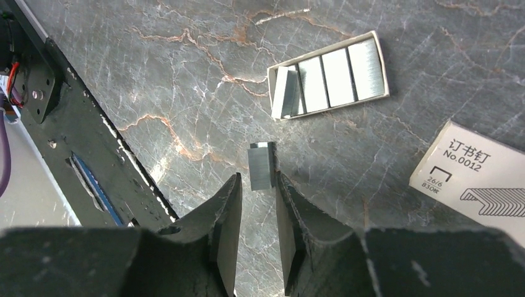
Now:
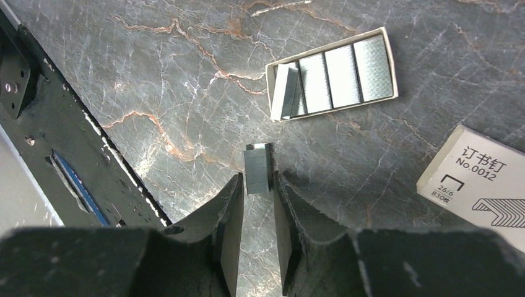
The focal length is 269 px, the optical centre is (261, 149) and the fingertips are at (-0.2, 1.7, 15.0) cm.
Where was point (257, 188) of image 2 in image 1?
[261, 184]
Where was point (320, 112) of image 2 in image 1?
[318, 111]
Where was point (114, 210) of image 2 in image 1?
[127, 208]
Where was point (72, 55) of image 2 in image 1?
[92, 64]
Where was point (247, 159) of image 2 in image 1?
[251, 157]
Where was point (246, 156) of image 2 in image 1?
[250, 155]
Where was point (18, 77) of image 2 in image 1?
[44, 85]
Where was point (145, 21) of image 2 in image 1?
[159, 32]
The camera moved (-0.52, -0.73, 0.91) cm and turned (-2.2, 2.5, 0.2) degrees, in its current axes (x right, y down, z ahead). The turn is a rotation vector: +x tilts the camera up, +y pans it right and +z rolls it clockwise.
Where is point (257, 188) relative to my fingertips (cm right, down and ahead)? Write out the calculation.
In image 1: (261, 184)
Lens distortion: small
Corrected for the turn = (261, 184) rotated by (2.2, -2.5, -0.2) degrees = (249, 174)
Disparity in y = 174 - 188 = -14 px
Pixels from centre = 174 - 149 = 25 px
Depth = (focal length * move down - pixels from centre * move ahead) / disparity = (269 * (-0.73) - 25 * 0.91) / (-14) = (-196.37 - 22.75) / (-14) = -219.12 / (-14) = 15.7 cm
Right of the camera = (x - centre x) * depth / focal length = (257 - 261) * 15.7 / 269 = -0.2 cm
Down from the camera = (y - centre y) * depth / focal length = (188 - 149) * 15.7 / 269 = 2.3 cm
Offset = (right, down, depth) - fingertips = (-0.2, 2.3, 15.7) - (-0.2, 1.7, 15.0) = (0.0, 0.6, 0.7) cm
If I closed now, would that point be between the fingertips? yes
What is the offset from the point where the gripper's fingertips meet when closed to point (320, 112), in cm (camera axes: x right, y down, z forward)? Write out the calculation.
In image 1: (318, 111)
Lens distortion: small
Corrected for the turn = (318, 111) rotated by (2.2, -2.5, -0.2) degrees = (306, 101)
Disparity in x = 306 - 320 = -14 px
Pixels from centre = 306 - 261 = 45 px
Depth = (focal length * move right - pixels from centre * move ahead) / disparity = (269 * (-0.52) - 45 * 0.91) / (-14) = (-139.88 - 40.95) / (-14) = -180.83 / (-14) = 12.9 cm
Right of the camera = (x - centre x) * depth / focal length = (320 - 261) * 12.9 / 269 = 2.8 cm
Down from the camera = (y - centre y) * depth / focal length = (112 - 149) * 12.9 / 269 = -1.8 cm
Offset = (right, down, depth) - fingertips = (2.8, -1.8, 12.9) - (-0.2, 1.7, 15.0) = (3.0, -3.5, -2.1) cm
If I closed now, would that point be between the fingertips? no
